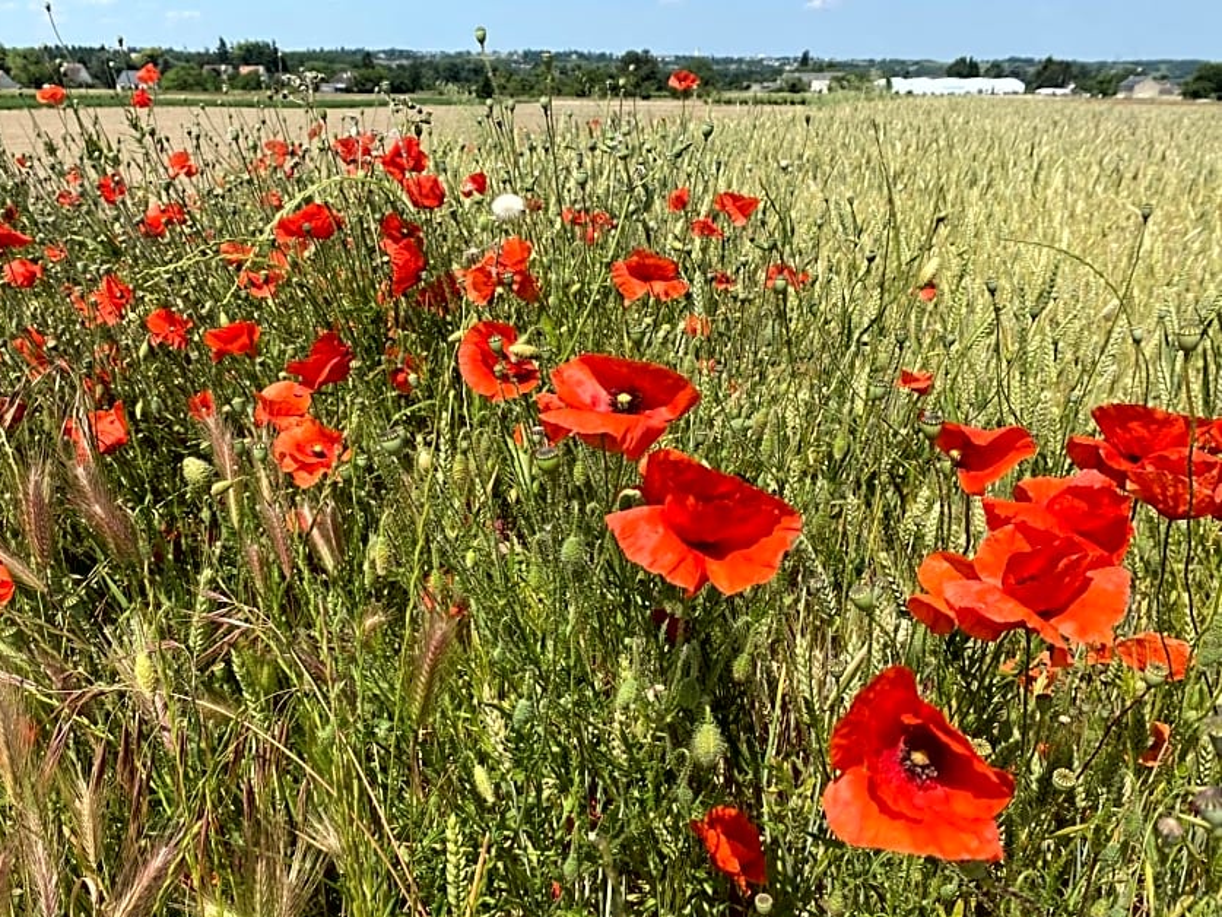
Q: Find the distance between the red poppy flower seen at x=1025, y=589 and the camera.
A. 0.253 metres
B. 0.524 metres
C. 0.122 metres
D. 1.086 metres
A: B.
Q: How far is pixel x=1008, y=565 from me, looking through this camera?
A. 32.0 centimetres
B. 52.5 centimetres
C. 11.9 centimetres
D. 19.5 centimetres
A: B.
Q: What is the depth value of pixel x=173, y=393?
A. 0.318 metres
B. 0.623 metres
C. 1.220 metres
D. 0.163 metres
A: B.
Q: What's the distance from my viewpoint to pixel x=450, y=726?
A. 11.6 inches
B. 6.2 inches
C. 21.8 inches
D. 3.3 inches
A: C.
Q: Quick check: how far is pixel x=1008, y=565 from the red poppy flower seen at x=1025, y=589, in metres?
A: 0.011 metres
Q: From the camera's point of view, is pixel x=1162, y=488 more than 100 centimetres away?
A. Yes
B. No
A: B.
